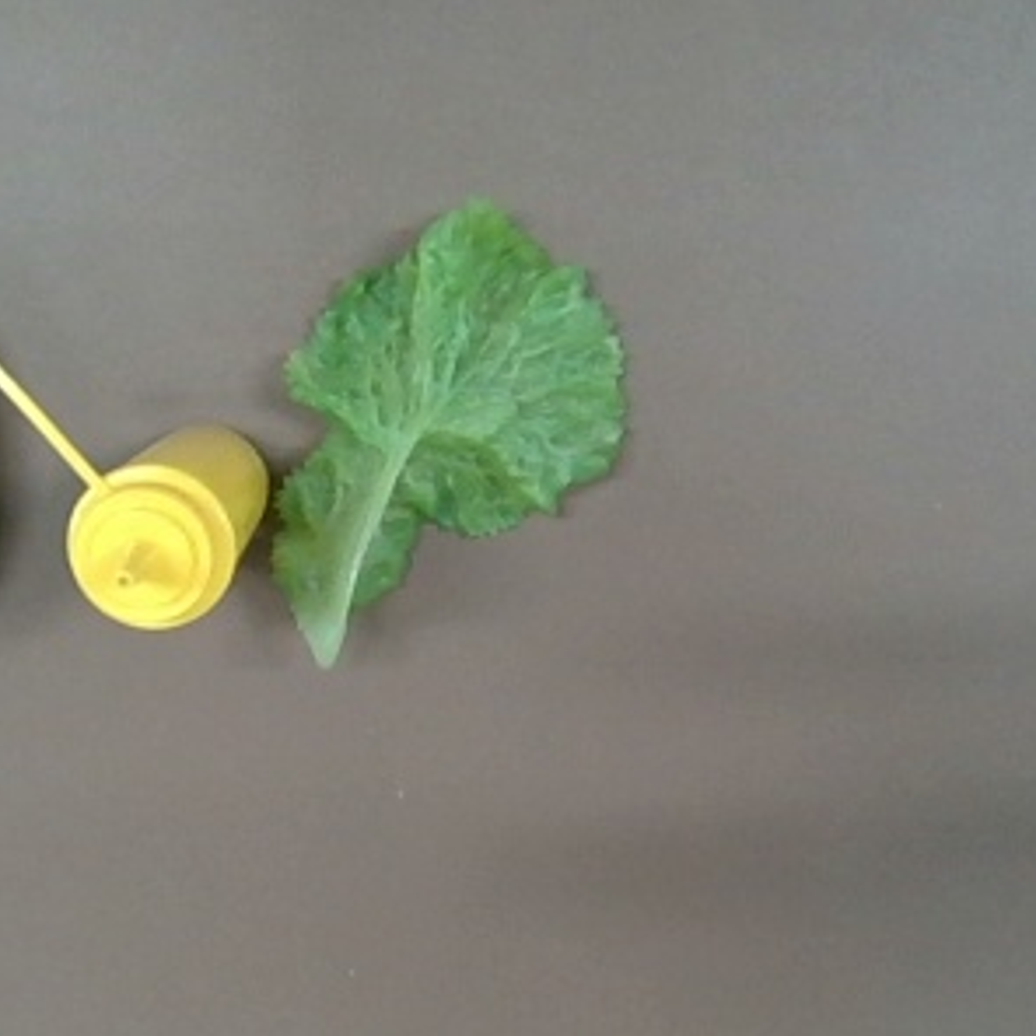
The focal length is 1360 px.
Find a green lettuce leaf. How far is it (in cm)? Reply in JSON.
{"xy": [456, 365], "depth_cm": 49.3}
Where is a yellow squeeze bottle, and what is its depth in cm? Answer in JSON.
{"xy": [162, 530], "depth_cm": 37.4}
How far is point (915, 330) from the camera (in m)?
0.514
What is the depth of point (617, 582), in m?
0.538
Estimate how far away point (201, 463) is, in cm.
42.7
